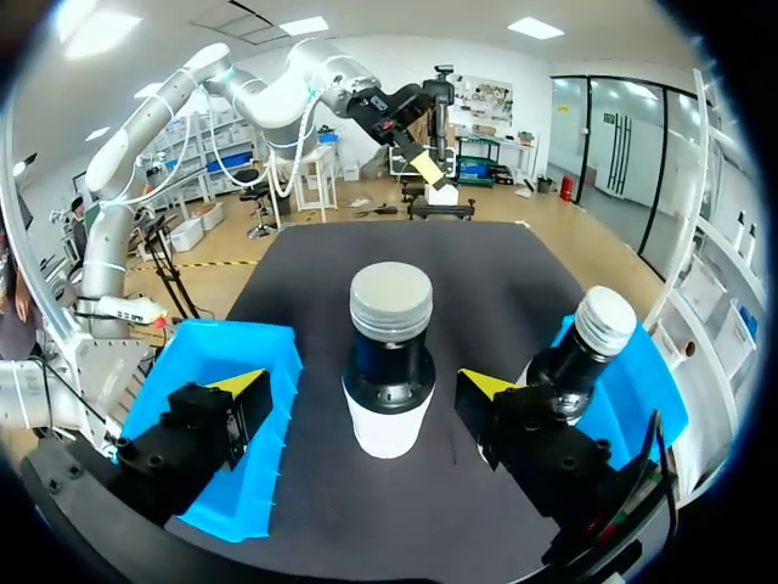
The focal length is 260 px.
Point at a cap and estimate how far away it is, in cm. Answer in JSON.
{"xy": [390, 291], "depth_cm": 11.6}
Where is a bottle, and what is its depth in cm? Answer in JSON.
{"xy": [390, 370], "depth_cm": 12.9}
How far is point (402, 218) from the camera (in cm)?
250.7
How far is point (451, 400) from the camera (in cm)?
26.4
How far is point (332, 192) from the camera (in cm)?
278.0
